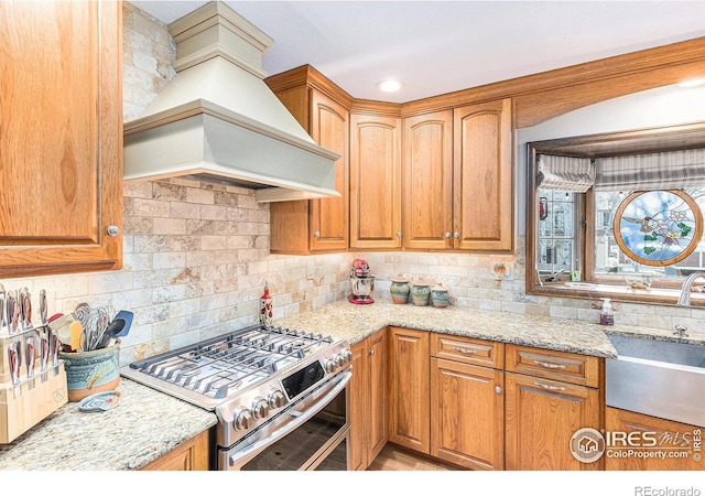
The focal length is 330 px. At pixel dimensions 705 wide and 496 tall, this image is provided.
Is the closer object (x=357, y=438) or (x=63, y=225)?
(x=63, y=225)

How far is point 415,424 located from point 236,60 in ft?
7.57

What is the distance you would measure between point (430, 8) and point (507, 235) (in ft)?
4.45

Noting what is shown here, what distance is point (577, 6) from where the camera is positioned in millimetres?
1431

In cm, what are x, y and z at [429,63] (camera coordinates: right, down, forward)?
(45, -108, 190)

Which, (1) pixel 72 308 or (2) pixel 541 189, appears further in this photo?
(2) pixel 541 189

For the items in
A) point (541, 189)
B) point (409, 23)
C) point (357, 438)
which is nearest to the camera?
point (409, 23)

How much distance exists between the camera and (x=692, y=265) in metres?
1.99

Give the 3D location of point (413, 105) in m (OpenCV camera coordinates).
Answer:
(0.46, -1.07, 2.43)

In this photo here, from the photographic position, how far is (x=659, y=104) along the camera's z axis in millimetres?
1852

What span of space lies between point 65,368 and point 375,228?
1845 mm

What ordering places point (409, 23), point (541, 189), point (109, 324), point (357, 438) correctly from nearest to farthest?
point (109, 324), point (409, 23), point (357, 438), point (541, 189)

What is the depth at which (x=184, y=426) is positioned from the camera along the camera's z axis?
38.4 inches

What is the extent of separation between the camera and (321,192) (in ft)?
5.32

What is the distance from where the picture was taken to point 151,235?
1.47 m

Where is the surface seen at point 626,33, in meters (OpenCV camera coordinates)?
(1.37, -1.07, 1.62)

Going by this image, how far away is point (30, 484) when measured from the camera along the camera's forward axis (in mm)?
761

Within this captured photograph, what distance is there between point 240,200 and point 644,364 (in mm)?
2246

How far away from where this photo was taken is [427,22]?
1539 mm

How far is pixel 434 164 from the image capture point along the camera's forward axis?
2.37 metres

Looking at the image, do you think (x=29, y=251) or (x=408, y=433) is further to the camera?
(x=408, y=433)

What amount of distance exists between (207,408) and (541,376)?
1.66 metres

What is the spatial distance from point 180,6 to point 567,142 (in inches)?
90.2
